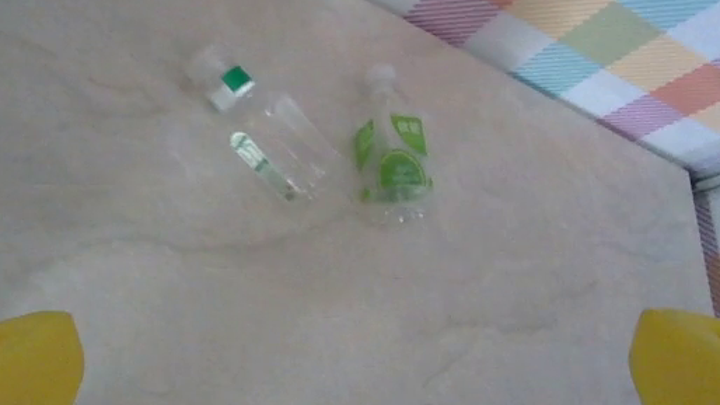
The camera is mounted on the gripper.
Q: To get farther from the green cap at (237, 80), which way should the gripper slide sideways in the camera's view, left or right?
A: Right
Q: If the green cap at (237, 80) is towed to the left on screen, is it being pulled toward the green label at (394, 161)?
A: No
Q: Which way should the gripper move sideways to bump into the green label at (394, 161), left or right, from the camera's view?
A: Right
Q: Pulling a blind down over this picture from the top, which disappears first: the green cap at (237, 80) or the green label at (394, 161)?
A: The green cap
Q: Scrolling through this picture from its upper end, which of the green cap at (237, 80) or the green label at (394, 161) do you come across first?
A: The green cap
